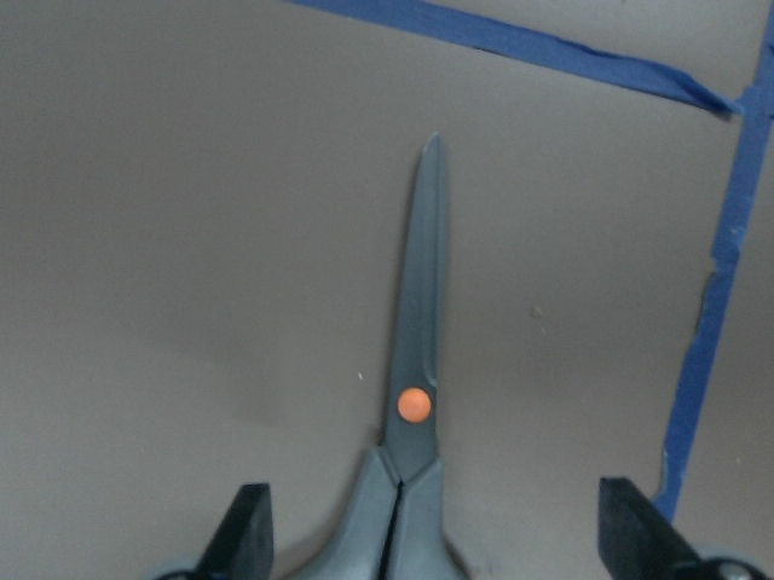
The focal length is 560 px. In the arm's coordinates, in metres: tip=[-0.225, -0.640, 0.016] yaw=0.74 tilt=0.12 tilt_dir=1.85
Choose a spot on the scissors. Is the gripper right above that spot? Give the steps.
Scissors: pixel (388, 538)
Where the gripper would land: (426, 479)
Offset right in the picture ≈ -0.012 m
Offset up in the picture ≈ -0.019 m
Picture right, in the arm's axes = (cos(yaw), sin(yaw)) = (cos(0.74), sin(0.74)) = (0.738, 0.674)
Picture up, in the arm's axes = (-sin(yaw), cos(yaw)) = (-0.674, 0.738)
Move = offset right × picture right + offset up × picture up = -0.012 × (0.738, 0.674) + (-0.019) × (-0.674, 0.738) = (0.004, -0.022) m
Target = tip + move = (-0.225, -0.640) + (0.004, -0.022) = (-0.221, -0.662) m
Length of the move = √(0.004² + (-0.022)²) = 0.022 m
Lined up (within 0.02 m)? 0.022 ≥ 0.02, so no
